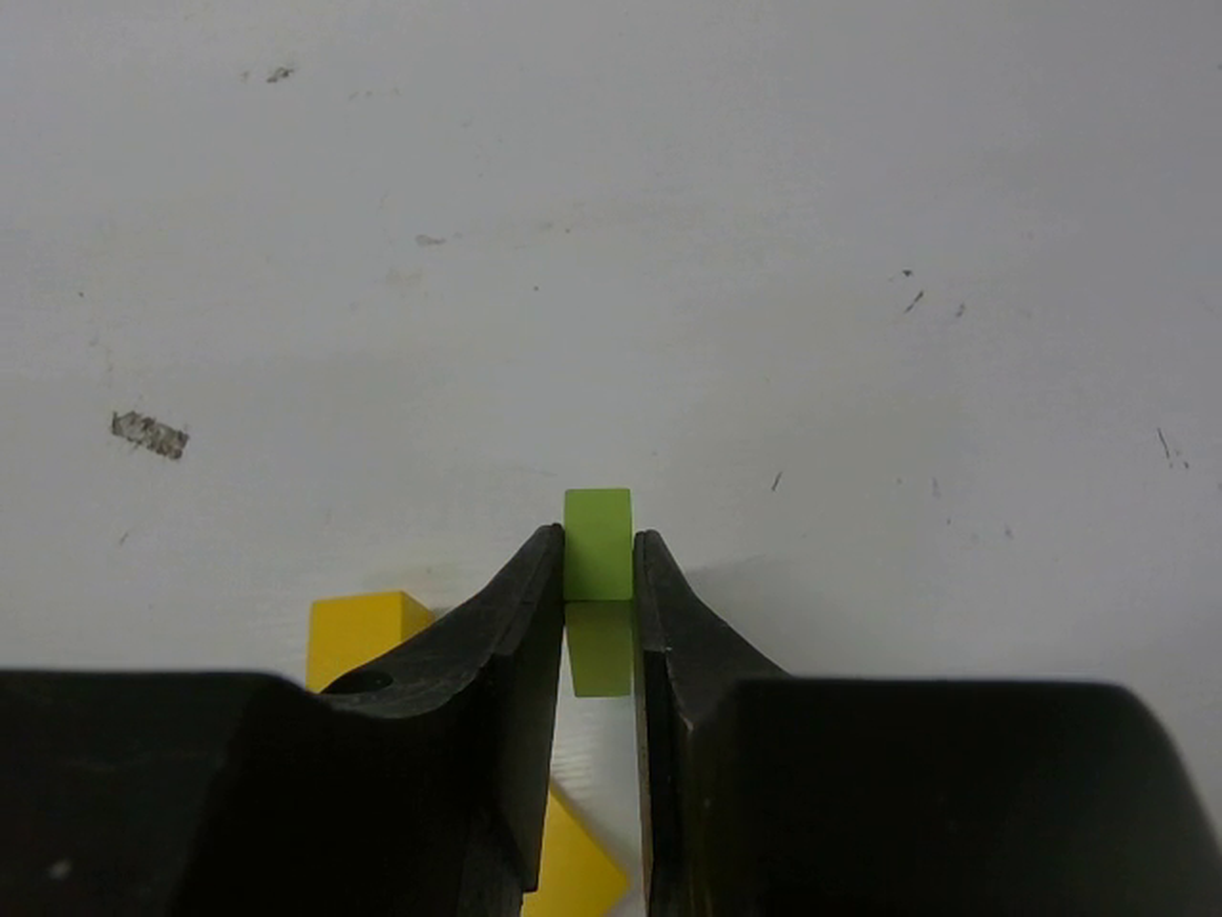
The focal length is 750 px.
Which side of the yellow block at column 354, row 629 is the inner side, facing the light green block at column 596, row 514, in the image, left or right?
right
To put the yellow block at column 354, row 629 on the opposite side of the light green block at column 596, row 514 in the camera's view, should it be moved right or left?
right
